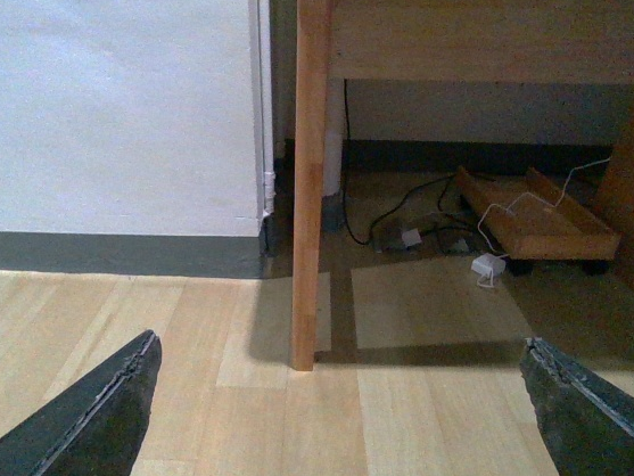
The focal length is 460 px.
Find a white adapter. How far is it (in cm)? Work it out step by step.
Pixel: (488, 265)
Opposite edges: (475, 260), (501, 273)
Apparent span = sqrt((501 - 475)**2 + (273 - 260)**2) = 29 px
Actual span ~ 6.6 cm
Distance = focal length * actual span / apparent span = 460 * 6.6 / 29 = 104.7 cm
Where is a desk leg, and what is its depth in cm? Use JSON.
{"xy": [314, 106], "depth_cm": 58.0}
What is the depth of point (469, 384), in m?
0.78
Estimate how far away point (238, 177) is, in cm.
99.3
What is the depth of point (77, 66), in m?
0.86
